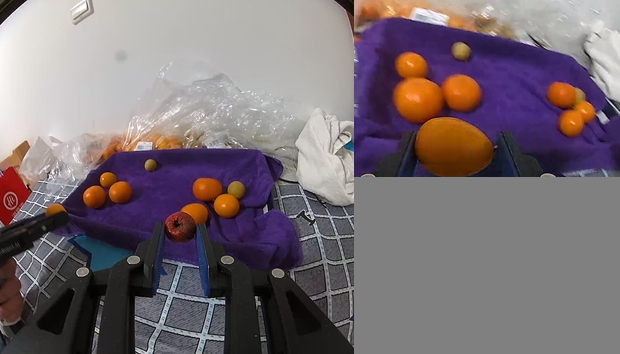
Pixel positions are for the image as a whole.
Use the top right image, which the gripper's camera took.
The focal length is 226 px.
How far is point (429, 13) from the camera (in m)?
0.349
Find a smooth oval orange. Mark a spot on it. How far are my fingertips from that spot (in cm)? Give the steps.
Where the fingertips would meet: pixel (457, 137), depth ≈ 13.1 cm
Smooth oval orange: pixel (453, 147), depth ≈ 10.4 cm
Forward = object depth - fingertip depth = 10.4 - 13.1 = -2.7 cm
Right of the fingertips ≈ -0.2 cm
Down from the fingertips ≈ -0.2 cm
Total distance = √(forward² + right² + down²) = √((-2.7)² + (-0.2)² + (-0.2)²) = 2.7 cm
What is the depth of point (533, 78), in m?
0.333
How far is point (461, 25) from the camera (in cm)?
36.2
